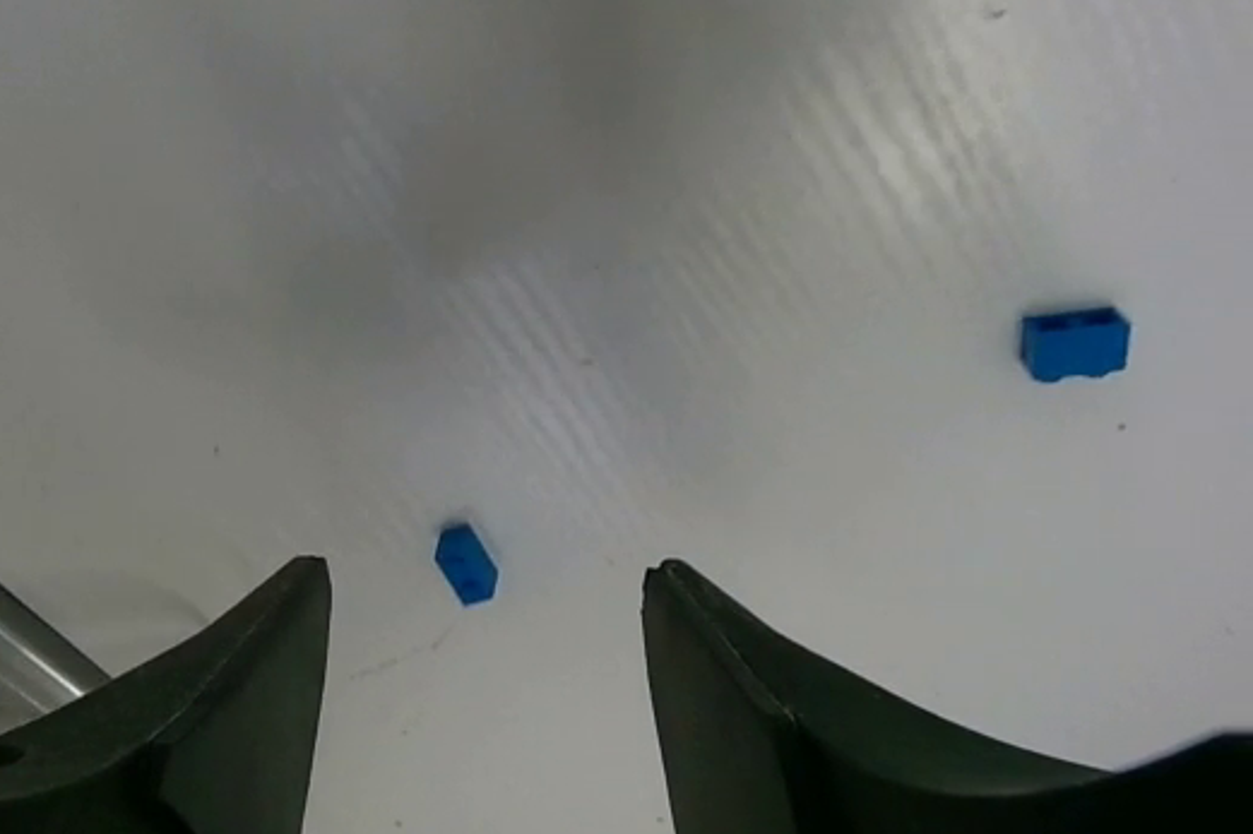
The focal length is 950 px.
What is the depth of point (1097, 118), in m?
0.16
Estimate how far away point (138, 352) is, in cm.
20.4
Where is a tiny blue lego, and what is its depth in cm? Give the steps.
Pixel: (1085, 342)
Edges: (1071, 310), (1078, 375)
Size in the image = √((1078 − 1071)² + (375 − 310)²) = 65 px
Real size ≈ 1.2 cm
Depth = focal length × real size / size in the image = 950 × 1.2 / 65 = 17.5 cm
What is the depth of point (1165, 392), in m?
0.18
